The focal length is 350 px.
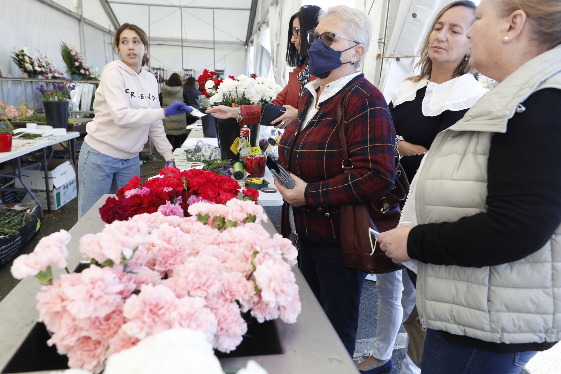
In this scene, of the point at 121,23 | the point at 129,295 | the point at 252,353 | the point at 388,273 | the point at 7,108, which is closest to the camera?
the point at 129,295

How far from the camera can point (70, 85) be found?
559 centimetres

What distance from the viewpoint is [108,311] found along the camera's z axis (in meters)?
0.55

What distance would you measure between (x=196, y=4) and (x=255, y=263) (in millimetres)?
14771

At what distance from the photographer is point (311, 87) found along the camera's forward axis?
1.62 m

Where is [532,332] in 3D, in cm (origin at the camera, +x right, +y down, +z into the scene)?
(61, 35, 86)

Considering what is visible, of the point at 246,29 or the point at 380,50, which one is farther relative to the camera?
the point at 246,29

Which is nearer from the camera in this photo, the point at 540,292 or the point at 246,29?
the point at 540,292

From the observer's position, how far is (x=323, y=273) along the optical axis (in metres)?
1.52

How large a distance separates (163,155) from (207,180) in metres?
1.62

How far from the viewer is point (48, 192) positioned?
4098mm

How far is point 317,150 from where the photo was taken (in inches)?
55.6

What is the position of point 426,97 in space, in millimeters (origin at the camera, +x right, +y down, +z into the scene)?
(673, -413, 1630)

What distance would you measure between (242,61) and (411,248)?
52.9 feet

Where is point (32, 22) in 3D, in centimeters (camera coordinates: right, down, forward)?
(-508, -336, 727)

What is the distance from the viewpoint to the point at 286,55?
2529 mm

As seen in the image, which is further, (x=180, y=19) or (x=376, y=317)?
(x=180, y=19)

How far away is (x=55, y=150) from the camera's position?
17.7 ft

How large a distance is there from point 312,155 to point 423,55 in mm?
879

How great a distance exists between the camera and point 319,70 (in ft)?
4.92

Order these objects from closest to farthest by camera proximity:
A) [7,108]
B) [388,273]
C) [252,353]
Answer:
[252,353] < [388,273] < [7,108]

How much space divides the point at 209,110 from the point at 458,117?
58.6 inches

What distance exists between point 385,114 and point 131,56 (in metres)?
1.93
